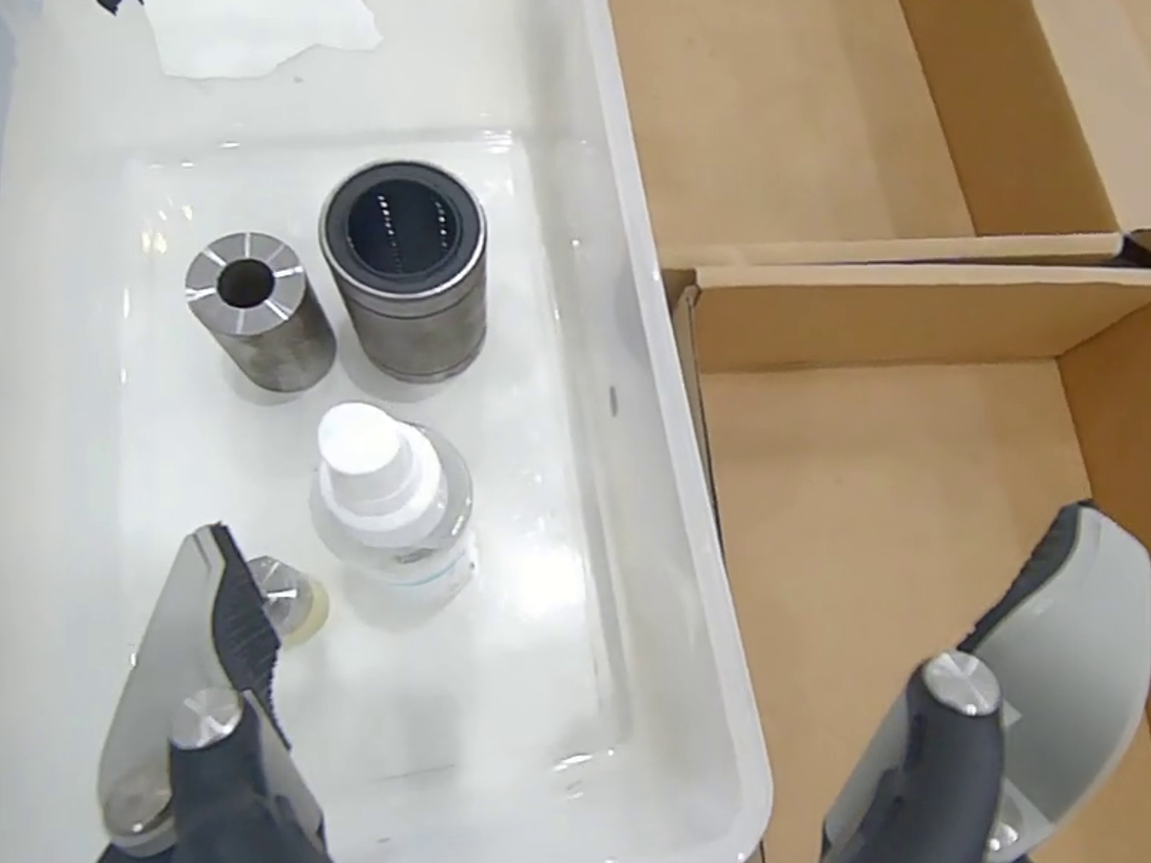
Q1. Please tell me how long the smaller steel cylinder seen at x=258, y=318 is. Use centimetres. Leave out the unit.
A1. 5.9

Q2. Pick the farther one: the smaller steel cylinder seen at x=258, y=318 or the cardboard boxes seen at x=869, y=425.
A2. cardboard boxes

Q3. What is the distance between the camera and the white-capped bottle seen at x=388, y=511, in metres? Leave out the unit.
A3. 0.144

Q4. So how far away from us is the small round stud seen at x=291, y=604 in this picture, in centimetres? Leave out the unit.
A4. 21.2

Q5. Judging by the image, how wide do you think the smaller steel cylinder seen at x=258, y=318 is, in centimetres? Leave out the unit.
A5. 3.6

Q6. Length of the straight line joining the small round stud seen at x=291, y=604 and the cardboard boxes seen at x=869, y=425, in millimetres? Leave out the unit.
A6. 237

